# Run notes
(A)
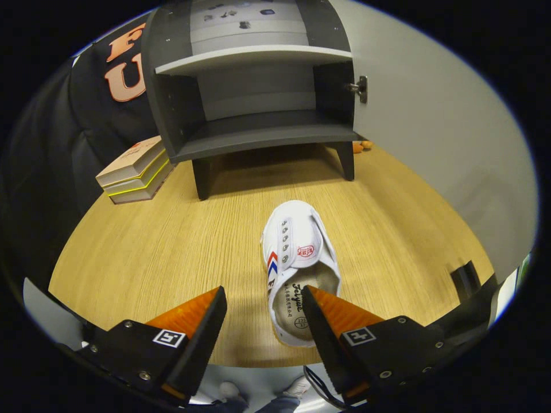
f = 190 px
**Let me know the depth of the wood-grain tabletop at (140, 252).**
271 mm

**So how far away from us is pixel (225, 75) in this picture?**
392 mm

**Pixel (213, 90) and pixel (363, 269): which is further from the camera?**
pixel (213, 90)

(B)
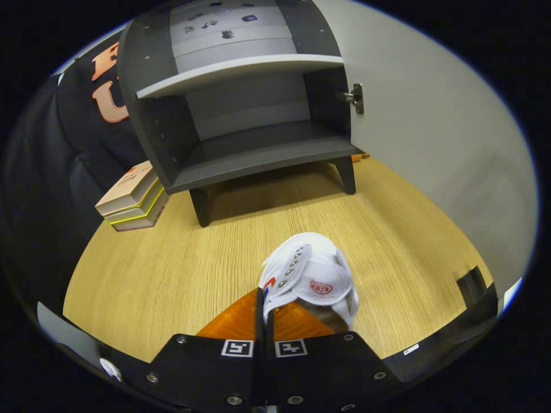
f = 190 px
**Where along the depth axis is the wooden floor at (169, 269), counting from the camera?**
282 mm

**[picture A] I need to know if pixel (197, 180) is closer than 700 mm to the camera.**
yes

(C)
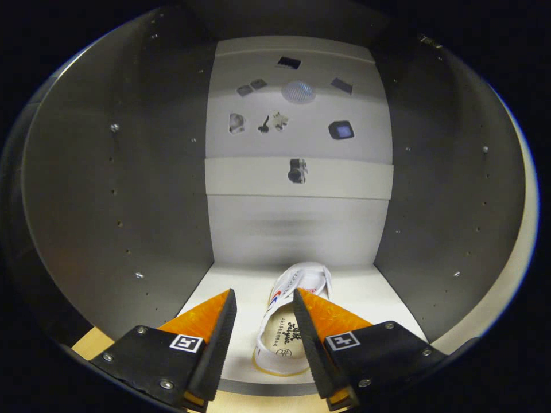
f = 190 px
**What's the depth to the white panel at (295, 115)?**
295 mm

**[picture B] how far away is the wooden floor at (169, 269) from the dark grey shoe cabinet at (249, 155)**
280 mm

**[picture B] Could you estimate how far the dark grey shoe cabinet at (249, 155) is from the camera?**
325 mm

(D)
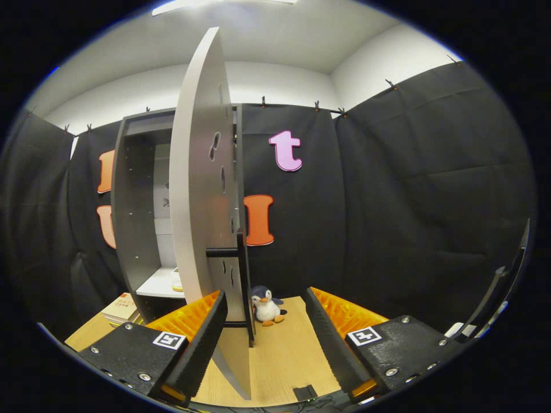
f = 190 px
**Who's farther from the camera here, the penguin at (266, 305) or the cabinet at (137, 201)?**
the penguin

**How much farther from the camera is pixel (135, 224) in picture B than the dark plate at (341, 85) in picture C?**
119 mm

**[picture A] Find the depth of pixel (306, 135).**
321 mm

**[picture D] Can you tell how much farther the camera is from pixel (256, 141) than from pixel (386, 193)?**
198 mm

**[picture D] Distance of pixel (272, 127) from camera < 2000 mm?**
yes

